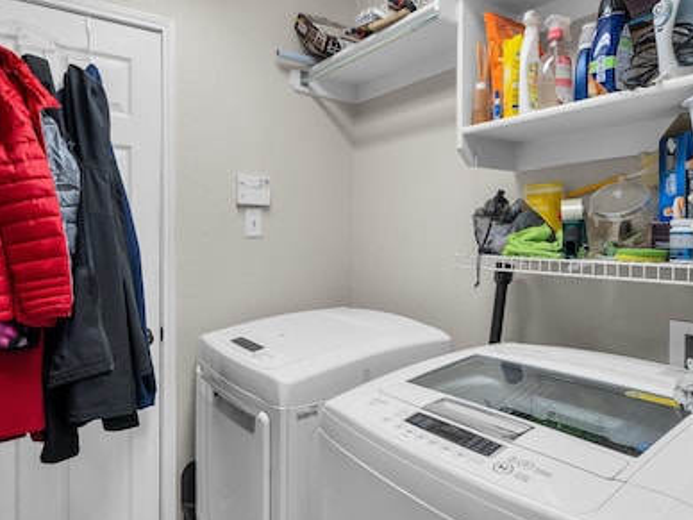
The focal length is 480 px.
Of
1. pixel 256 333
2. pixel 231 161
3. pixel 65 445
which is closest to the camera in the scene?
pixel 65 445

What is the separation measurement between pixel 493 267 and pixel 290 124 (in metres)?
1.15

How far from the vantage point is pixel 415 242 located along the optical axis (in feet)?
6.65

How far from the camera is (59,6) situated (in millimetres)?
1536

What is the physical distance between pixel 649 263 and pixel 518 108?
19.6 inches

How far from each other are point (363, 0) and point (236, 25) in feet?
2.28

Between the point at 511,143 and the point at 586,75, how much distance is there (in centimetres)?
40

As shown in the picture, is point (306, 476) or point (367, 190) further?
point (367, 190)

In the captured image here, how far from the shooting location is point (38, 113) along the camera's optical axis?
1251 millimetres

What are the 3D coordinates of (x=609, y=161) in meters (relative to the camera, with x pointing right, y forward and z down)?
(0.73, 1.38, -0.28)

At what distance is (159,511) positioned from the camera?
186 cm

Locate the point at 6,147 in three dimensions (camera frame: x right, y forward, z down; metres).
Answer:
(-0.87, 1.15, -0.29)

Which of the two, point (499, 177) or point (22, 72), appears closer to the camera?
point (22, 72)

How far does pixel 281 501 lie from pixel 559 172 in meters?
1.22

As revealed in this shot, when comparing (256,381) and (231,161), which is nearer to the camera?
(256,381)

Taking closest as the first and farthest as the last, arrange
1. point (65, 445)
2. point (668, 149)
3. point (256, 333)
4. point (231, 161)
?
1. point (668, 149)
2. point (65, 445)
3. point (256, 333)
4. point (231, 161)

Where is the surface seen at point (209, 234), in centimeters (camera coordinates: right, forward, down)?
(-56, 192, -11)

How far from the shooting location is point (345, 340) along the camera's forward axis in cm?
153

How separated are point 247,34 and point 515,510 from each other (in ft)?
6.31

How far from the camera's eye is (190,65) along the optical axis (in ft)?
5.99

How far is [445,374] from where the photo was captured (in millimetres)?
1193

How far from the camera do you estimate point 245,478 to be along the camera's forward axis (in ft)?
4.52

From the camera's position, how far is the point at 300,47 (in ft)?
6.91
